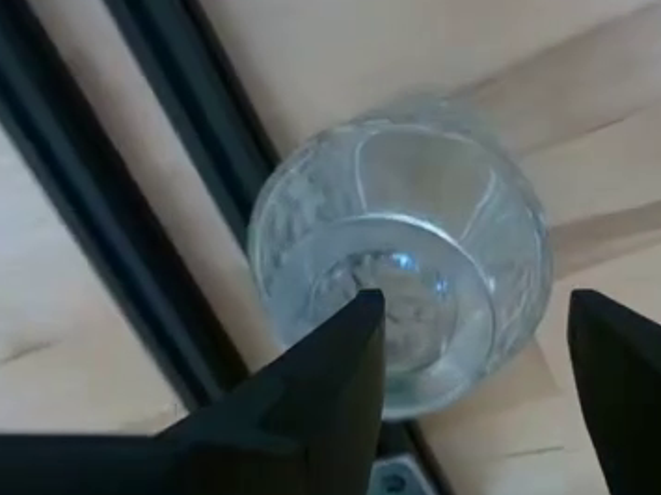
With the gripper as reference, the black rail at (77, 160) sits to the left.
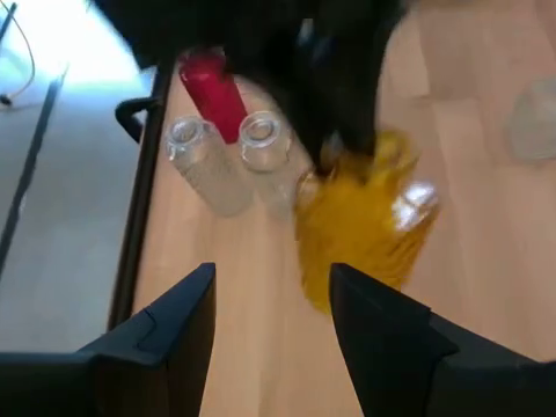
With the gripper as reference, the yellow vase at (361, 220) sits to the right.
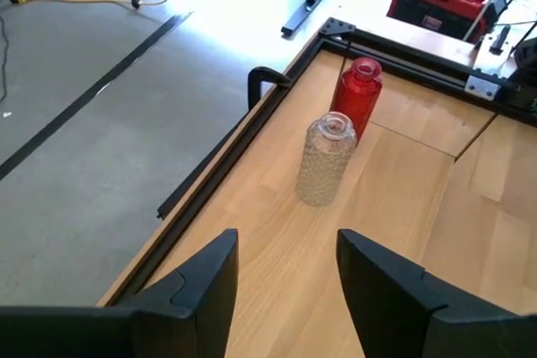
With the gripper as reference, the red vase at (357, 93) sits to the right.
